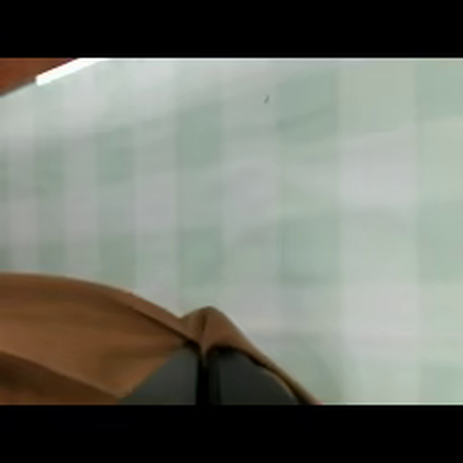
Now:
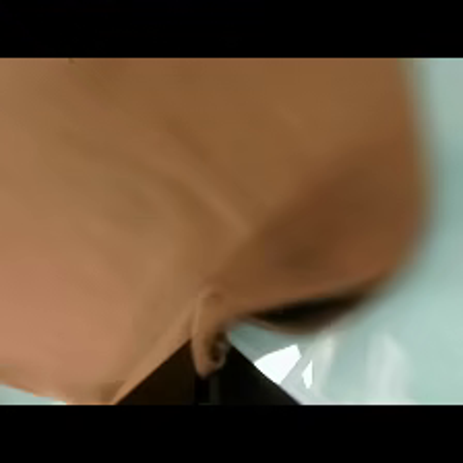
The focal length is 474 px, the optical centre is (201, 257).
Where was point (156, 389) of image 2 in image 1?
on the gripper
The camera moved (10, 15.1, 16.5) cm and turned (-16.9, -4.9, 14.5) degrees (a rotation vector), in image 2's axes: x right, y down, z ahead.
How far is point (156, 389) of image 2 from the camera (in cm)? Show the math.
Match in image 1: it moves with the camera, so can't triangulate
Estimated depth: about 13.7 cm
